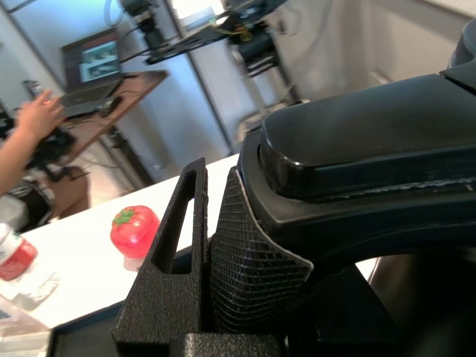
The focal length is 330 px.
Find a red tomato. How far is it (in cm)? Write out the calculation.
Position in the image: (135, 224)
Edges: (123, 254), (142, 205)
Apparent size = √((142 - 123)² + (254 - 205)²) = 53 px
Physical size ≈ 7.5 cm
Depth = focal length × physical size / apparent size = 330 × 7.5 / 53 = 46.7 cm
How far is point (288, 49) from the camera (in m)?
1.466
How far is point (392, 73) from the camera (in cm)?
109.4
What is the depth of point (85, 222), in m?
0.611
